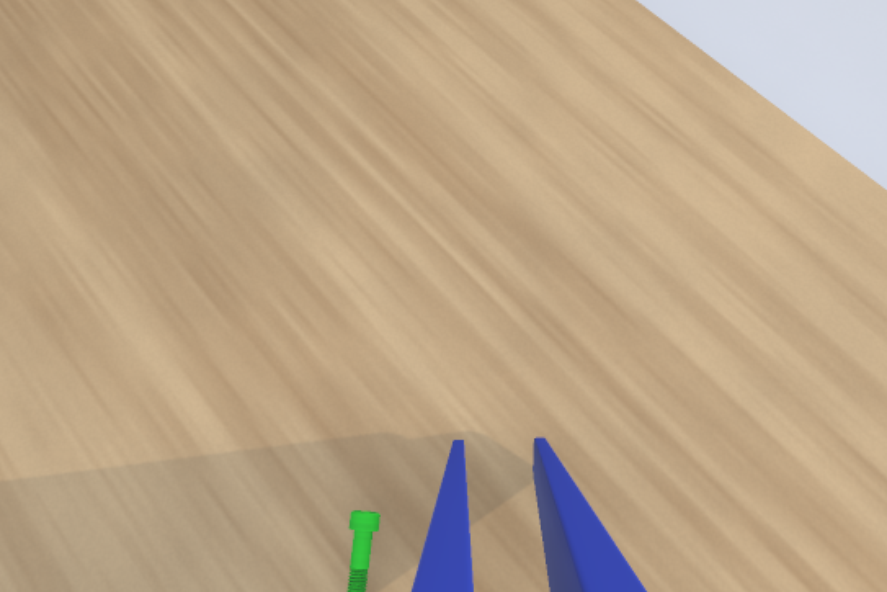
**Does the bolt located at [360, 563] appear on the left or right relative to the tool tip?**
left

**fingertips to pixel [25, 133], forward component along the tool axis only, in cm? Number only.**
6.3

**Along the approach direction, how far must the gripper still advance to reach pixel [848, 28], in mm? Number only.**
73

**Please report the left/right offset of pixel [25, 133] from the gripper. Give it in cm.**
12.5 to the left

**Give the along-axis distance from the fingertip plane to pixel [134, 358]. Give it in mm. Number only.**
20

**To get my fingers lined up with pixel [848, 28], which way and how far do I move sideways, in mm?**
100 to the right

